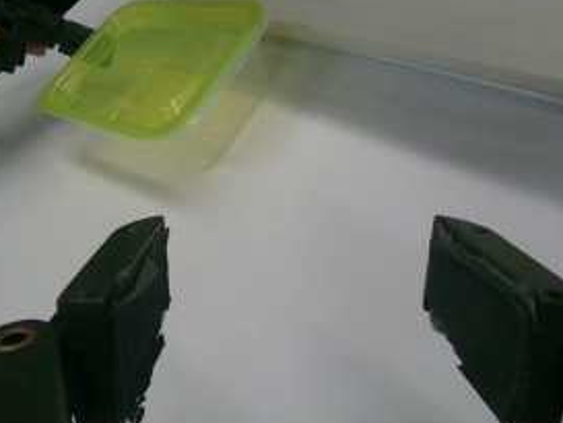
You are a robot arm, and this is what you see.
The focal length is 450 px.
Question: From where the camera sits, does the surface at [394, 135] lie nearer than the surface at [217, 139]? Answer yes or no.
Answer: yes

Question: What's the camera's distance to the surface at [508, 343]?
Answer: 7.4 cm

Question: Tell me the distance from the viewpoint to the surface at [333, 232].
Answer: 22.0 cm

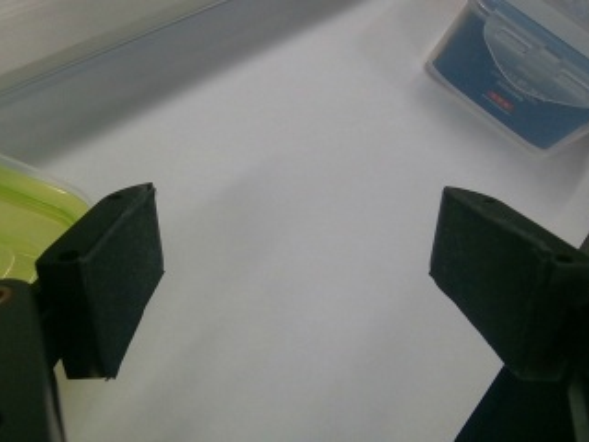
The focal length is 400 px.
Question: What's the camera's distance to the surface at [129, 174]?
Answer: 20.2 cm

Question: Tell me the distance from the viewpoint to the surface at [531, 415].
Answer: 20.5 cm

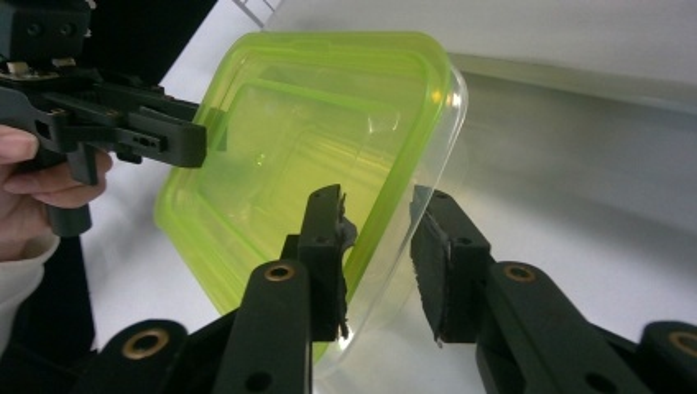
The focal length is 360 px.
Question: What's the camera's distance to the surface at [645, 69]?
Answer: 10.9 cm

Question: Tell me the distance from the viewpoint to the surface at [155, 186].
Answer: 32.6 cm

